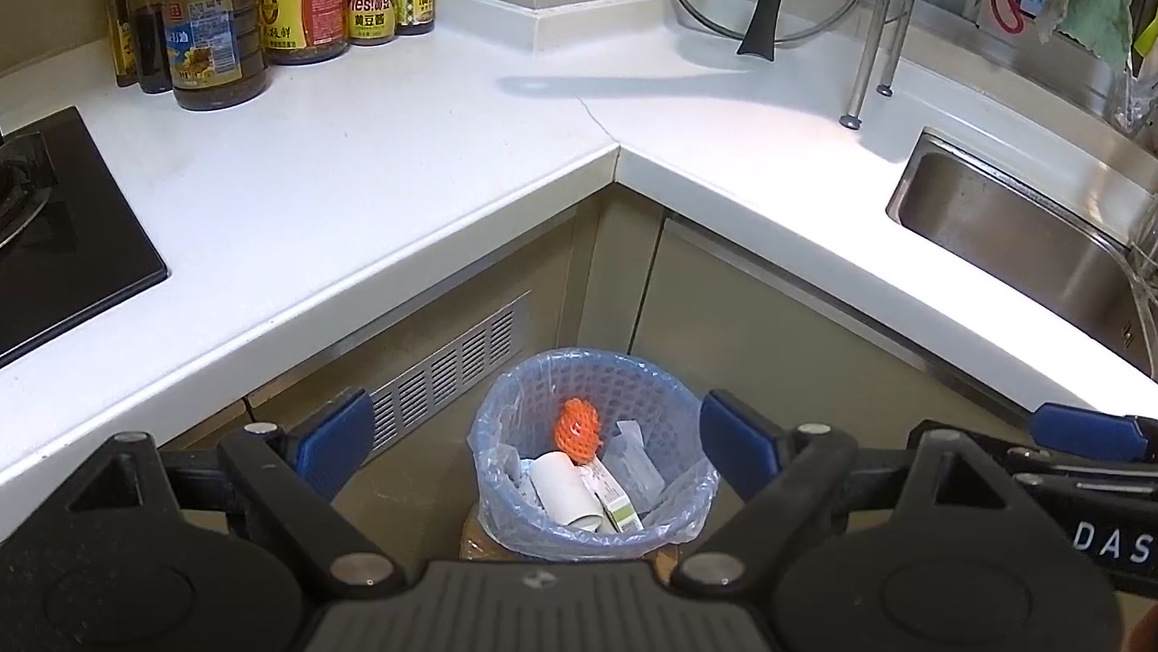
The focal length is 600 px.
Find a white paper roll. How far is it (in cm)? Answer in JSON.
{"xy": [568, 502], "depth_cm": 58.3}
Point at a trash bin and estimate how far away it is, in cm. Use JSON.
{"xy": [519, 411], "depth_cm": 62.4}
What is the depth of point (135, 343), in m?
0.296
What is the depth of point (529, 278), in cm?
56.9
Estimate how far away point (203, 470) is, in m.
0.084
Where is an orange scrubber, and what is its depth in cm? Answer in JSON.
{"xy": [577, 426], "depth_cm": 65.6}
